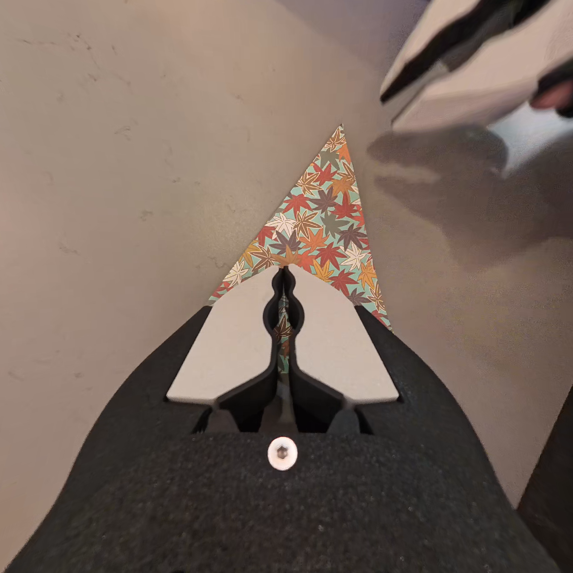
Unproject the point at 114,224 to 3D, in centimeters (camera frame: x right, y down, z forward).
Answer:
(-10.1, -3.6, 14.1)

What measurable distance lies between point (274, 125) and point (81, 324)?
0.168 m

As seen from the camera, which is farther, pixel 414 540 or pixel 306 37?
pixel 306 37

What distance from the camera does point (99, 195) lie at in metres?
0.142

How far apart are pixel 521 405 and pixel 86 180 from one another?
29.8 cm

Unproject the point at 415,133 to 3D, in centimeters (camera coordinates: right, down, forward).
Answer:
(9.2, -10.9, 17.2)

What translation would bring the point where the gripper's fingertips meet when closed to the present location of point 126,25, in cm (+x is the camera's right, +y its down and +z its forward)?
(-10.6, -16.5, 1.8)

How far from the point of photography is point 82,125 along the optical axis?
0.484 feet

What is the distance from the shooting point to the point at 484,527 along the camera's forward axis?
40 millimetres

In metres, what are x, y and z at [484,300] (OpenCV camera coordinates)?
(0.131, 0.009, 0.158)

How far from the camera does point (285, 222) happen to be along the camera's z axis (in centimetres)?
15.2

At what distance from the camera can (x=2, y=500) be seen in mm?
115

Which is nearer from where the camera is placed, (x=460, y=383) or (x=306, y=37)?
(x=460, y=383)

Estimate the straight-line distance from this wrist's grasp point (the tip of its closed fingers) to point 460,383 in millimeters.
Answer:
128

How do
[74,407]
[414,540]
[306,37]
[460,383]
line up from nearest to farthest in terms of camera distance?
[414,540]
[74,407]
[460,383]
[306,37]

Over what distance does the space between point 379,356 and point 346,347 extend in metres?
0.010

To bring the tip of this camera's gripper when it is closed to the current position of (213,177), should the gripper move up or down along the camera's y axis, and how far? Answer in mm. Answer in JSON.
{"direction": "up", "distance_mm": 59}

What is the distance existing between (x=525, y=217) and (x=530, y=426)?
0.456 ft

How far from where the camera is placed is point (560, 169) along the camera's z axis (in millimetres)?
181

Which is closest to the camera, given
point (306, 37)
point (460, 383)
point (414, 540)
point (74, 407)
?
point (414, 540)

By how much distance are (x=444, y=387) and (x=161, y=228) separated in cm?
15.4

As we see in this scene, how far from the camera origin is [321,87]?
0.170m

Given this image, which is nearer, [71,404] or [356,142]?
[71,404]

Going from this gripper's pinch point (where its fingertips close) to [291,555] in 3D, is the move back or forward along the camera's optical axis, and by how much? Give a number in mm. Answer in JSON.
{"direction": "back", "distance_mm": 106}

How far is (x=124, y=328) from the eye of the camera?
13.3 centimetres

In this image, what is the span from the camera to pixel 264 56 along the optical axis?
16.9 centimetres

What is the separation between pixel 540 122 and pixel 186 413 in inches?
11.81
